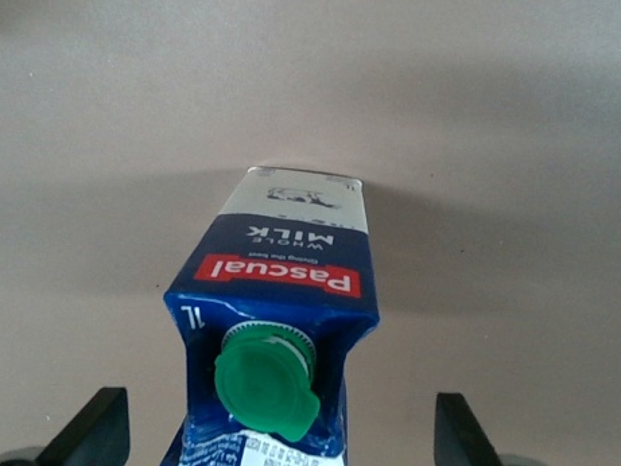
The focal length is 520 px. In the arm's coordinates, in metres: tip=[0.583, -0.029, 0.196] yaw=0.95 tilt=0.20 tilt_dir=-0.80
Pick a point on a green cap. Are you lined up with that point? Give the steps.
Green cap: pixel (264, 365)
Going straight down, the gripper lands at: (282, 421)
Offset right in the picture ≈ -0.004 m
Offset up in the picture ≈ 0.026 m
Picture right, in the arm's axes = (cos(yaw), sin(yaw)) = (cos(0.95), sin(0.95)) = (0.582, 0.813)
Picture up, in the arm's axes = (-sin(yaw), cos(yaw)) = (-0.813, 0.582)
Move = offset right · picture right + offset up · picture up = -0.004 · (0.582, 0.813) + 0.026 · (-0.813, 0.582) = (-0.023, 0.012) m
Target = tip + move = (0.583, -0.029) + (-0.023, 0.012) = (0.560, -0.017) m
Length of the move = √((-0.023)² + 0.012²) = 0.026 m
Lined up (within 0.02 m)? 0.026 ≥ 0.02, so no
